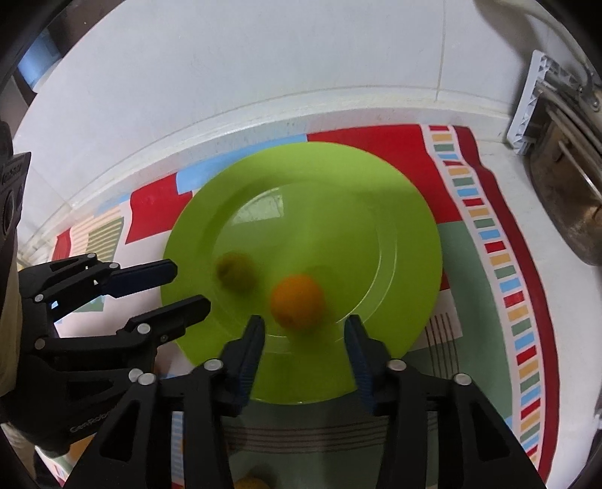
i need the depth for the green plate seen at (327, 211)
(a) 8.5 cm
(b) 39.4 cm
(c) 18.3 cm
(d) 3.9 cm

c

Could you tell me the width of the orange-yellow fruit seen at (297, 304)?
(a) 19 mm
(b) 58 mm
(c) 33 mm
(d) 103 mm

c

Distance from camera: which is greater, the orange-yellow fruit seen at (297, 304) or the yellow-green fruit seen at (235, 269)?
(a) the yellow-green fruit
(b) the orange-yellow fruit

a

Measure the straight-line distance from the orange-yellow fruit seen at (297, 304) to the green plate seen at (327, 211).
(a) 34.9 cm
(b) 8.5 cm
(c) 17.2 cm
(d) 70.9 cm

b

